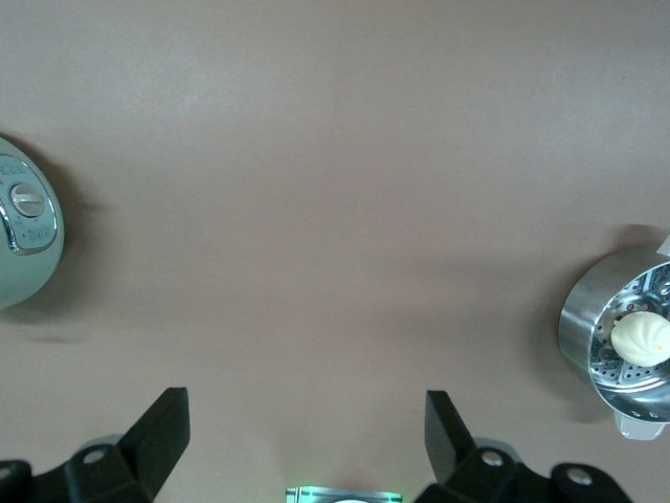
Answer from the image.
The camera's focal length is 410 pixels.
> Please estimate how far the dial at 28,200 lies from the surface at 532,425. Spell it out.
Seventy-eight centimetres
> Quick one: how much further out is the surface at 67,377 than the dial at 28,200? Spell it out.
Fifteen centimetres
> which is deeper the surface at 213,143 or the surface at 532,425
The surface at 532,425
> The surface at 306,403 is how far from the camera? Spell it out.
Sixty-four centimetres
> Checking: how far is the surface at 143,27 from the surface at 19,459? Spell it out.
Seventy centimetres
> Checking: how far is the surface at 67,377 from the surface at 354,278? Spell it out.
Forty-eight centimetres
